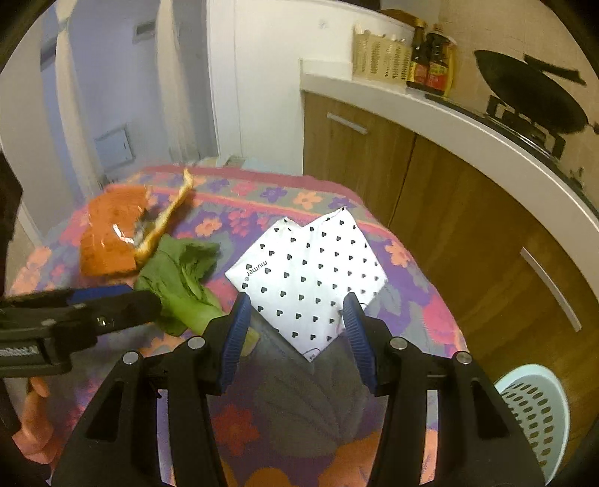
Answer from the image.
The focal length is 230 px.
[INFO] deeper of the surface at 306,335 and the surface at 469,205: the surface at 469,205
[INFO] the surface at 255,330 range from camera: 13.9 cm
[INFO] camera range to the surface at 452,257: 30.7 cm
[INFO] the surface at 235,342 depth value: 8.8 cm
